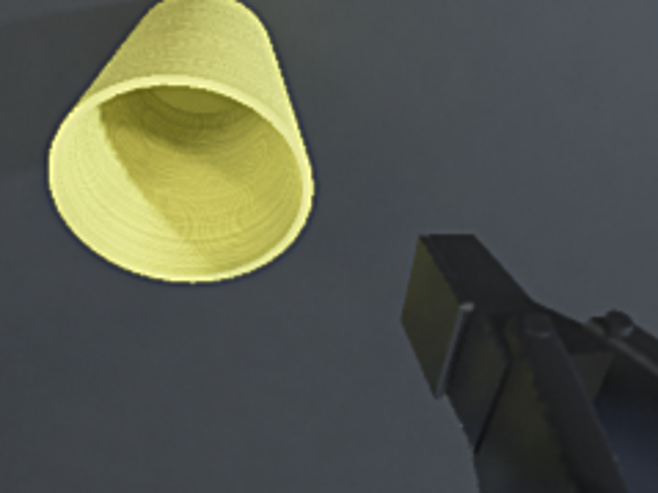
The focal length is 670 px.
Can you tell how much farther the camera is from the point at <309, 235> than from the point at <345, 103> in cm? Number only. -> 5.5
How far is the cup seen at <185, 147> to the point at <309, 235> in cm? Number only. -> 9.6
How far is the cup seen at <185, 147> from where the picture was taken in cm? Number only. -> 26.8
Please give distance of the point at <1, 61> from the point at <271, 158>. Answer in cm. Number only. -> 13.0
